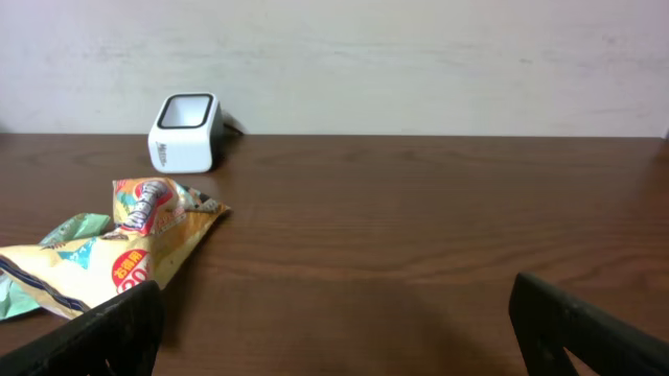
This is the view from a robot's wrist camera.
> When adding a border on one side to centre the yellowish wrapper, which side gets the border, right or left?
Left
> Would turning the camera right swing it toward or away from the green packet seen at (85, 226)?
Away from
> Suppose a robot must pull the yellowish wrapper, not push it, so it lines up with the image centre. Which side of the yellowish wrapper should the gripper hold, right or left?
Right
